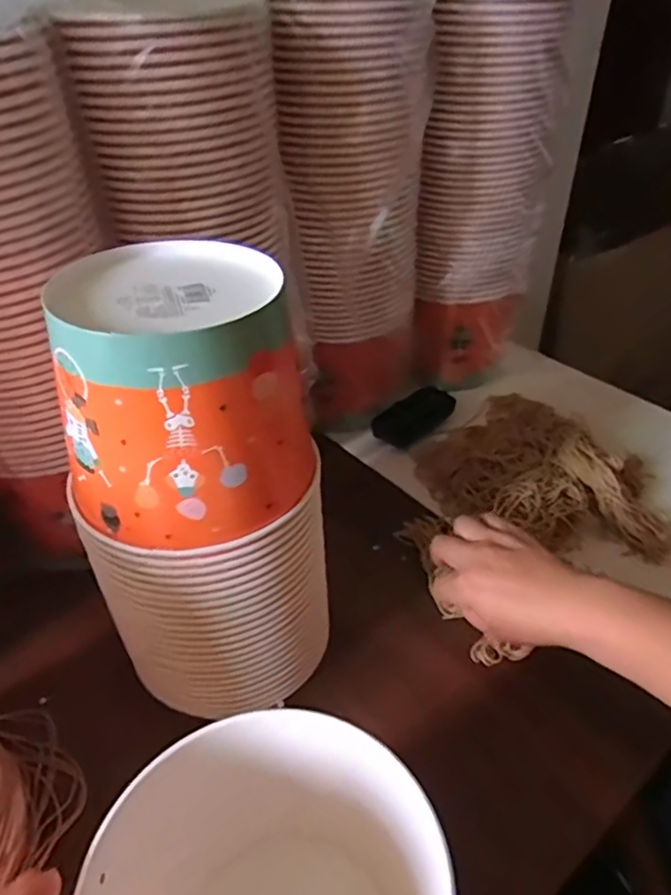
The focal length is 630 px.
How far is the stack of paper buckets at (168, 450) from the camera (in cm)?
43.4
